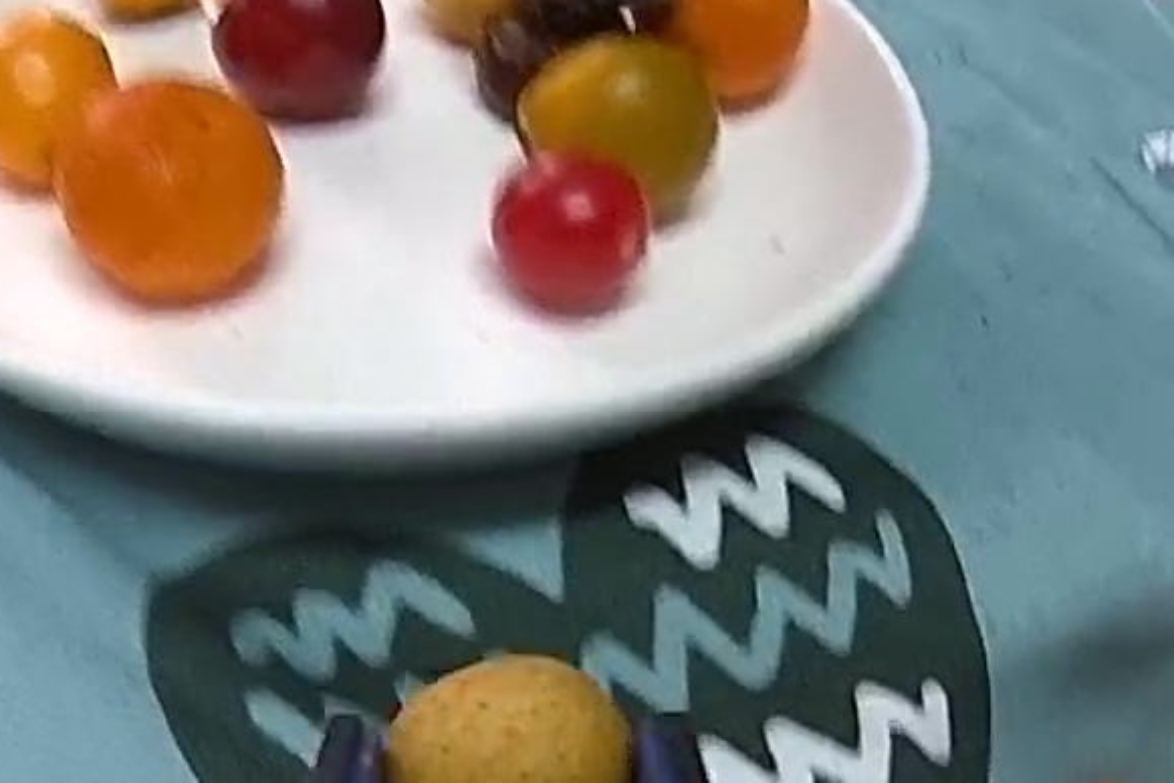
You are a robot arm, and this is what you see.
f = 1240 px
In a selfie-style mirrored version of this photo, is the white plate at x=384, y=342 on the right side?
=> Yes
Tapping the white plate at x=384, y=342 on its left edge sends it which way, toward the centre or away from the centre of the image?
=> Toward the centre
